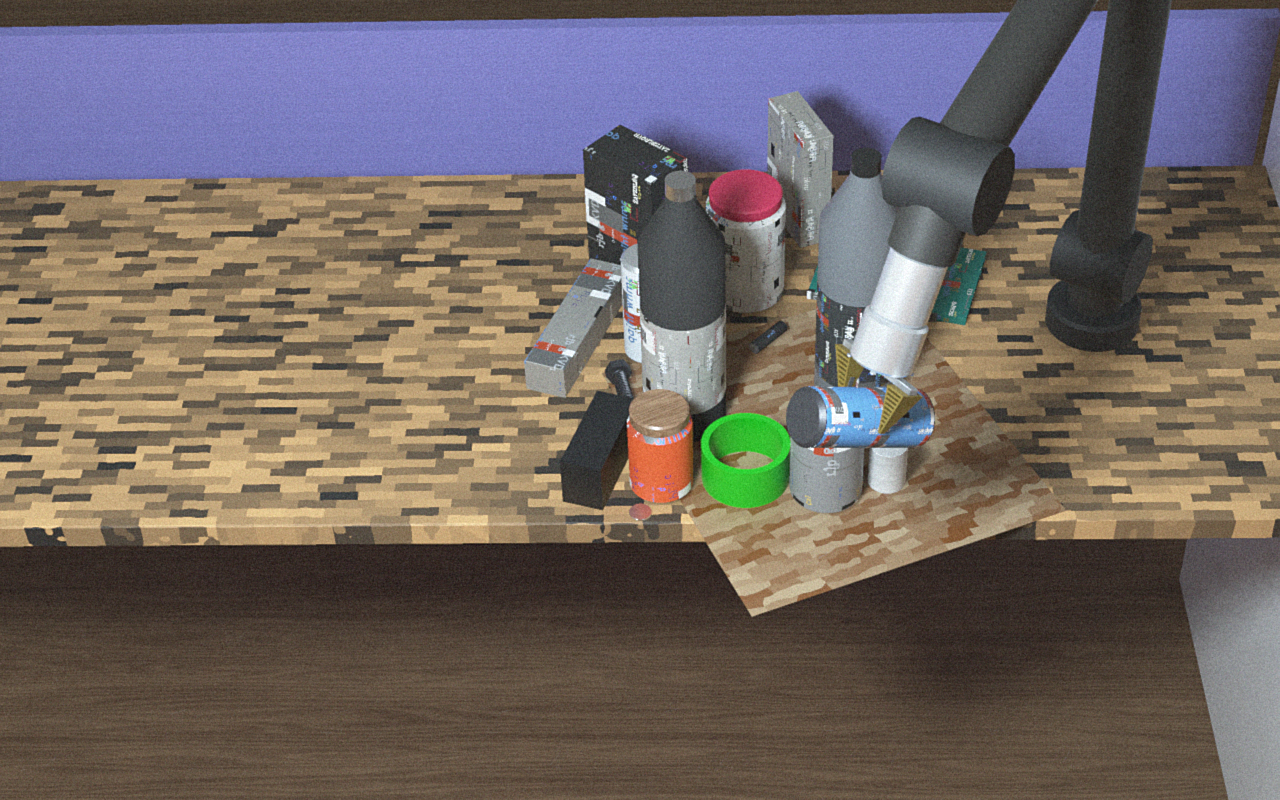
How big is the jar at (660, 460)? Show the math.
Real span ≈ 11.6 cm
Opposite edges: (658, 389), (662, 501)
Apparent span = sqrt((662 - 658)^2 + (501 - 389)^2) = 112 px
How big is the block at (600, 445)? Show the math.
Real span ≈ 12.8 cm
Opposite edges: (572, 503), (625, 396)
Apparent span = sqrt((625 - 572)^2 + (503 - 396)^2) = 119 px
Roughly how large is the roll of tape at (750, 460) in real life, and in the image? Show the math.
Real span ≈ 8.9 cm
Opposite edges: (701, 460), (789, 460)
Apparent span = 789 - 701 = 88 px
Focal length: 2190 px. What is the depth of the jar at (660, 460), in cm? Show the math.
Depth = focal length * real span / apparent span = 2190 * 11.6 / 112 = 226.8 cm
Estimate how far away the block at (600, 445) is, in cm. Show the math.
Depth = focal length * real span / apparent span = 2190 * 12.8 / 119 = 235.6 cm
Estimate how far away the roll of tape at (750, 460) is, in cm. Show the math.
Depth = focal length * real span / apparent span = 2190 * 8.9 / 88 = 221.5 cm
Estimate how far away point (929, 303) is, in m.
1.86
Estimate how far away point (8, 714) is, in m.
3.02
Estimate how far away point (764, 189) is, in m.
2.39
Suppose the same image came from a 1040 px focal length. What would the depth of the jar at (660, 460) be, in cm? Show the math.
Depth = focal length * real span / apparent span = 1040 * 11.6 / 112 = 107.7 cm
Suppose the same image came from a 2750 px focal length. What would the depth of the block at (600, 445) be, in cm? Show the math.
Depth = focal length * real span / apparent span = 2750 * 12.8 / 119 = 295.8 cm
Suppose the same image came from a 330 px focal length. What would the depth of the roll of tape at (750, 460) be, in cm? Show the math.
Depth = focal length * real span / apparent span = 330 * 8.9 / 88 = 33.4 cm
